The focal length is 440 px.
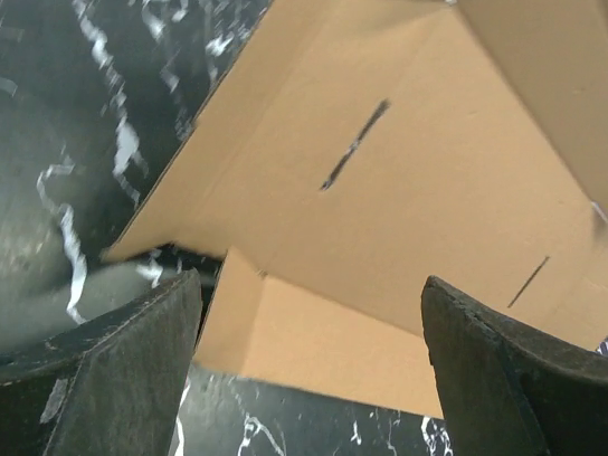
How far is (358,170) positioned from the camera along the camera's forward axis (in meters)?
0.258

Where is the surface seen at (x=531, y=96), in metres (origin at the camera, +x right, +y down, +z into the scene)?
(0.151, -0.087, 0.286)

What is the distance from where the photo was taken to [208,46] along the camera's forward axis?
0.942 ft

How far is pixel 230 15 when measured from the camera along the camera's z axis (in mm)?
303

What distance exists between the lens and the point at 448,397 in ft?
0.380

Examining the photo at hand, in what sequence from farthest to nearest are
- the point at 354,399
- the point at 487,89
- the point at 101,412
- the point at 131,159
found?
the point at 354,399
the point at 487,89
the point at 131,159
the point at 101,412

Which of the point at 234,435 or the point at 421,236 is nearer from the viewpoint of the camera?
the point at 234,435

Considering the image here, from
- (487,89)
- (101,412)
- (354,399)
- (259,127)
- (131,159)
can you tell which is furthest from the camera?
(354,399)

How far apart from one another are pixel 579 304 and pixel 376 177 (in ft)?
0.943

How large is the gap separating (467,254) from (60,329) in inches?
10.66

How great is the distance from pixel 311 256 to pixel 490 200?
0.144m

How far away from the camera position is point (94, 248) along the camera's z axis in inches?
8.83

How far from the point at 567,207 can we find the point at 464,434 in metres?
0.319

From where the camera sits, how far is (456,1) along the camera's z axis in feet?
0.767

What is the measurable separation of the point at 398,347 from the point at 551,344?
0.862 ft

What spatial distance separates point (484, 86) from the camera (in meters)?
0.270

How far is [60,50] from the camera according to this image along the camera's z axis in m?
0.230

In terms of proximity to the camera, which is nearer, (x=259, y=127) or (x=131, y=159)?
(x=259, y=127)

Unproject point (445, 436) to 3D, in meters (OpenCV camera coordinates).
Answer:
(0.123, 0.181, 0.374)

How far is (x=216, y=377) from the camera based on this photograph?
254mm

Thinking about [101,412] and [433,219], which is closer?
[101,412]

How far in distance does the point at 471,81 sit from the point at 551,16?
53 millimetres

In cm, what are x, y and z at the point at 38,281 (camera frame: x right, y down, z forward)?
(-12.5, 2.5, 20.7)
